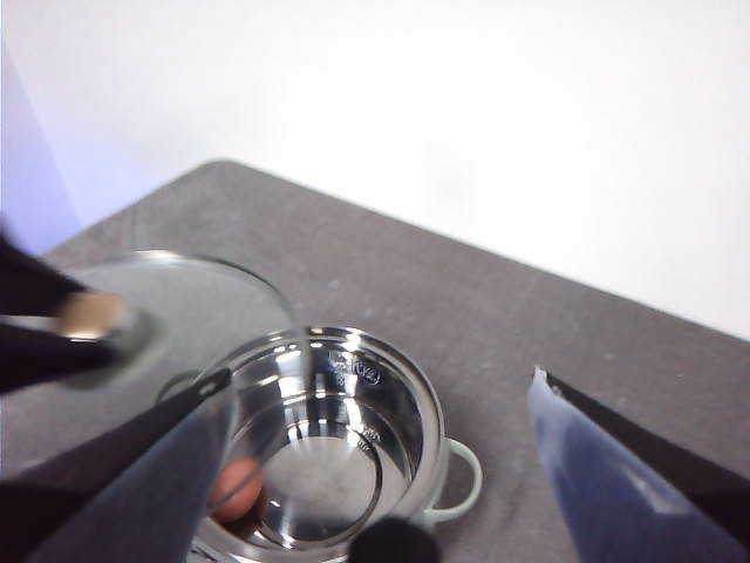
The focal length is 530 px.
Input: What lateral correction lines the TCP up with the pot near (437, 412)? Roughly is fine.
Output: right by 5 centimetres
Input: Does the brown-orange egg near (239, 489) lie on the left-hand or right-hand side of the gripper?
Output: left
Input: in gripper-cam coordinates, is the pot near (437, 412) an up move or a down move?
Output: down
Input: How far should I advance the hand so its fingertips are level with the pot near (437, 412)? Roughly is fine.
Output: 28 centimetres
